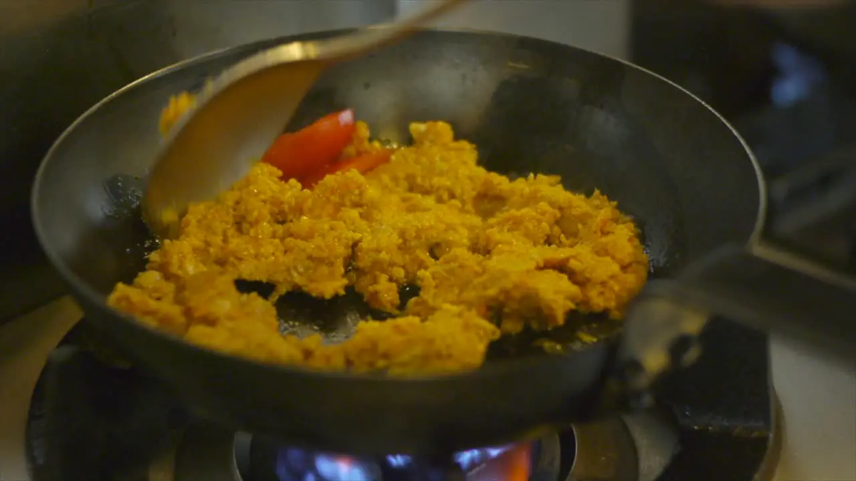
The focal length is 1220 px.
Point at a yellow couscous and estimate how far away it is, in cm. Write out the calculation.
Location: (387, 251)
Edges: (118, 285), (639, 242)
Size in pixels = √((639 − 118)² + (285 − 242)²) = 523 px
True size ≈ 23.8 cm
Depth = focal length × true size ÷ size in pixels = 1220 × 23.8 ÷ 523 = 55.5 cm
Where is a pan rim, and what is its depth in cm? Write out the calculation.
Location: (338, 374)
Edges: (40, 240), (764, 189)
Size in pixels = √((764 − 40)² + (240 − 189)²) = 726 px
True size ≈ 25.7 cm
Depth = focal length × true size ÷ size in pixels = 1220 × 25.7 ÷ 726 = 43.2 cm
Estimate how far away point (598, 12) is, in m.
0.682
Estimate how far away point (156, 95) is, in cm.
58.4
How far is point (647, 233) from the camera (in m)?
0.579
